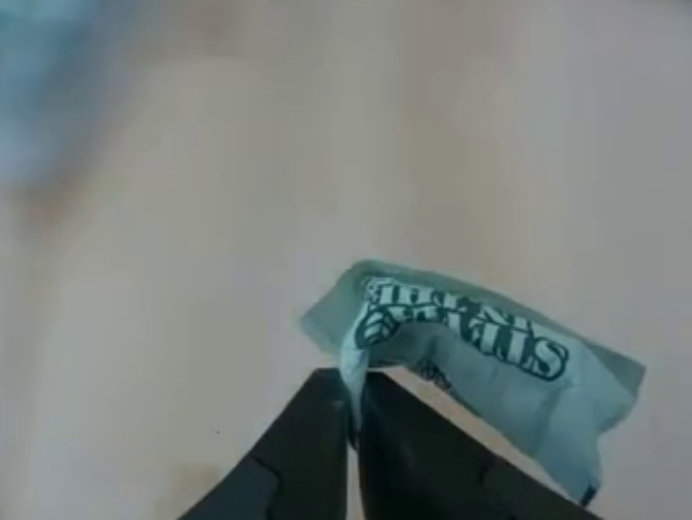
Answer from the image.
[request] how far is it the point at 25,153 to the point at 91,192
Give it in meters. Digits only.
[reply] 0.023
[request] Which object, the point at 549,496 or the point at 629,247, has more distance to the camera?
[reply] point at 629,247
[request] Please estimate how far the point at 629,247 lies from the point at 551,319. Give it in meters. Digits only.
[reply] 0.026
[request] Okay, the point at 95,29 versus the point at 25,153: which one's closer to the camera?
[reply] point at 25,153
